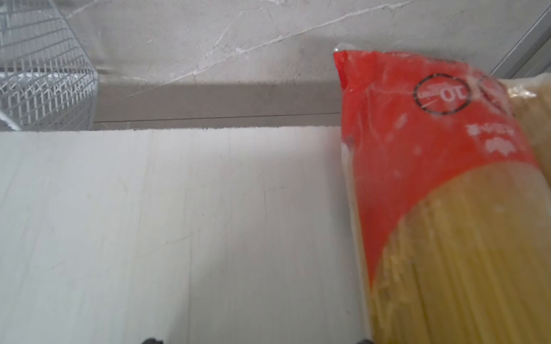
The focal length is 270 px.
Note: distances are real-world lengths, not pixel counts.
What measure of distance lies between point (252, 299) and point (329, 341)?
33mm

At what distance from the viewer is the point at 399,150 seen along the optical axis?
0.11m

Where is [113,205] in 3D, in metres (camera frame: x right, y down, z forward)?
(-0.076, 0.015, 0.121)

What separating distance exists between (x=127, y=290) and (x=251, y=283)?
50mm

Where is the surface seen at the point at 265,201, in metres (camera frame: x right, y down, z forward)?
(-0.006, 0.014, 0.130)

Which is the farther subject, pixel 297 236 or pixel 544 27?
pixel 544 27

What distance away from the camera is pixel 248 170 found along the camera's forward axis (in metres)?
0.14

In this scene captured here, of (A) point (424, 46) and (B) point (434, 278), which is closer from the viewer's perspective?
(B) point (434, 278)

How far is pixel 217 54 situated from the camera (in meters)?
0.26

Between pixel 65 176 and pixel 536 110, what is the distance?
22.9 cm

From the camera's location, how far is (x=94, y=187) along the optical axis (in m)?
0.12

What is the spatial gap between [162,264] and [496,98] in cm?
15.1

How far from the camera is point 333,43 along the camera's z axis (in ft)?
0.90

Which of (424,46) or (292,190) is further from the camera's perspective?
(424,46)

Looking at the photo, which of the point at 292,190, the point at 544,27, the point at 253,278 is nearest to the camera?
the point at 253,278

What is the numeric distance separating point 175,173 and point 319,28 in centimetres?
19.7

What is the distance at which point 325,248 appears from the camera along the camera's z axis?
12.0cm

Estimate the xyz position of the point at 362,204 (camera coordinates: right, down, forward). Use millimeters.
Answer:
(36, 13, 114)

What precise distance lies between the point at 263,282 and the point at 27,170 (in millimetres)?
126

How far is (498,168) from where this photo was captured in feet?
0.32

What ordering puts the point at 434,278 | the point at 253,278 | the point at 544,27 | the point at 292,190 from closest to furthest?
1. the point at 434,278
2. the point at 253,278
3. the point at 292,190
4. the point at 544,27

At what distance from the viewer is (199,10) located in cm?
23.2

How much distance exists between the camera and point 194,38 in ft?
0.81
